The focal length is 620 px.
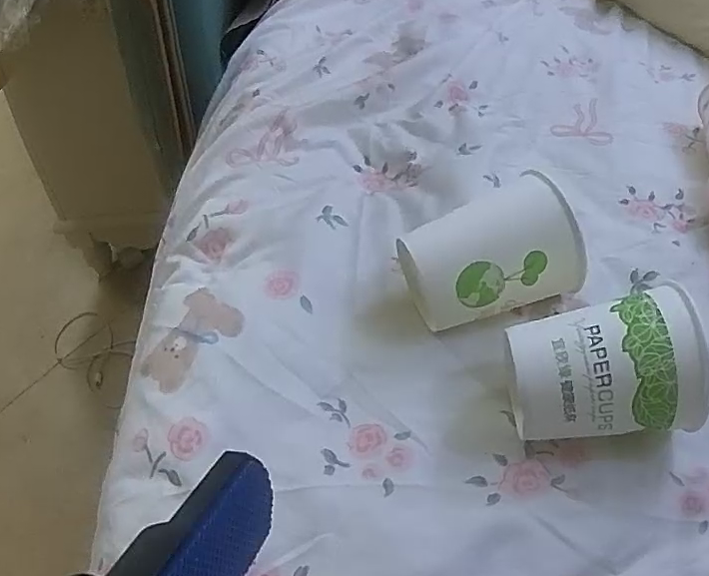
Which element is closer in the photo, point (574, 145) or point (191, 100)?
point (574, 145)

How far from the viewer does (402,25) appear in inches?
21.60

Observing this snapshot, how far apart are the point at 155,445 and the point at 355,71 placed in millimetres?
342

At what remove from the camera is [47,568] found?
0.747m

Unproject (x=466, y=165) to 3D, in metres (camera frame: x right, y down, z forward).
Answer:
(0.076, -0.085, 0.417)

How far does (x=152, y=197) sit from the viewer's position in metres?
0.871

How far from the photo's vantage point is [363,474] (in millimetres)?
273

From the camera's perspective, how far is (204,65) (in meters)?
0.488

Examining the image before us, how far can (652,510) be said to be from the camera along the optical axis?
243 mm

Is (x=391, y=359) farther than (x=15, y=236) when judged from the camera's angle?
No

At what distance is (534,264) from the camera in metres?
0.292

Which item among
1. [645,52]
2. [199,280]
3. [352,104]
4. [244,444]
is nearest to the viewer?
[244,444]

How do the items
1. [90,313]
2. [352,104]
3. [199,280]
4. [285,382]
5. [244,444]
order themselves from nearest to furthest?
[244,444], [285,382], [199,280], [352,104], [90,313]

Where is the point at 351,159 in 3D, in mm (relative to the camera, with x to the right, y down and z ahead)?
(-4, -90, 430)

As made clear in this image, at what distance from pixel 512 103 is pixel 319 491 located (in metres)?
0.338

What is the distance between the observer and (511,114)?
1.484 ft

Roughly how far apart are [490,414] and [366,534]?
0.085 meters

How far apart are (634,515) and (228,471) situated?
0.690 ft

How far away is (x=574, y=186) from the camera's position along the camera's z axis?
39.7 cm

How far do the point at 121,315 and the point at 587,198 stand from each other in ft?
2.753

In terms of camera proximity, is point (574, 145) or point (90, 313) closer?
point (574, 145)

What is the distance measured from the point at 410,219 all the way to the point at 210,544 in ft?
1.024

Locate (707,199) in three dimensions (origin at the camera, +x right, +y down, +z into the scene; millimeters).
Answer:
(249, -65, 384)
